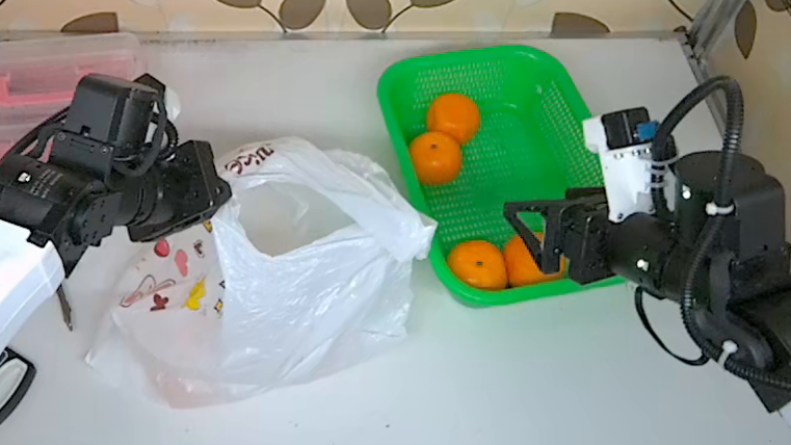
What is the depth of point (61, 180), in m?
0.534
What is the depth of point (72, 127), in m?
0.583
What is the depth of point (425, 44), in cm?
122.4
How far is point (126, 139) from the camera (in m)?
0.599
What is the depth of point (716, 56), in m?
1.249
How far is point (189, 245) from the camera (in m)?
0.839
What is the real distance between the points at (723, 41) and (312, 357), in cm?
89.6
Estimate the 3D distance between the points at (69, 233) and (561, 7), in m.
0.947
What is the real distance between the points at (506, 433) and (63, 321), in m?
0.525
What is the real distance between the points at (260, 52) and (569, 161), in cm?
49.2
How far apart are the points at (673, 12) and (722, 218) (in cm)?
80.8
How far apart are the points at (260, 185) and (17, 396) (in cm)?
38.5
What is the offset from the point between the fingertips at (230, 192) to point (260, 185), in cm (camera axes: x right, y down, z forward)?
3.1, -0.8, -1.2
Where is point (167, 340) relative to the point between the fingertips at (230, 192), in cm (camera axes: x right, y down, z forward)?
-7.0, 16.2, 4.3
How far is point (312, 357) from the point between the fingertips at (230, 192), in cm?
18.3
